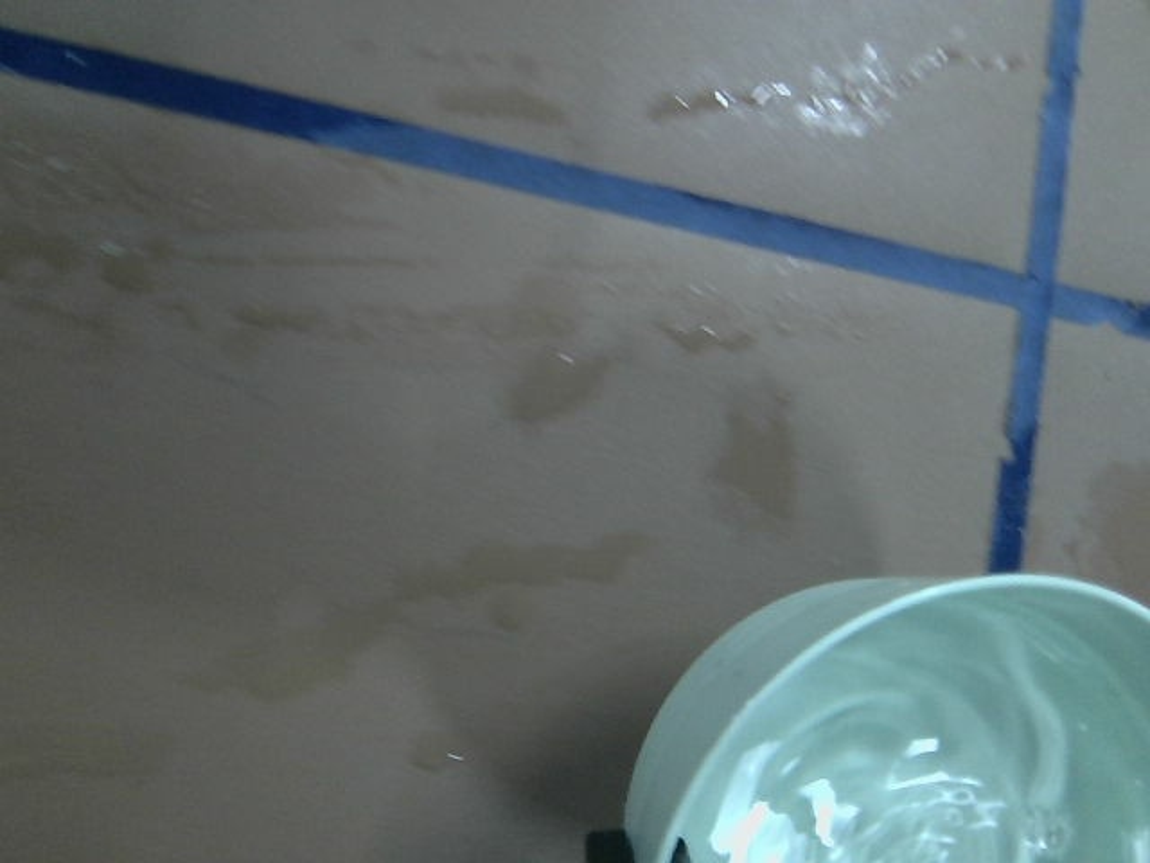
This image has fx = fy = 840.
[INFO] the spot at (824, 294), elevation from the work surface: 0 mm
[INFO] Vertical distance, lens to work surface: 202 mm
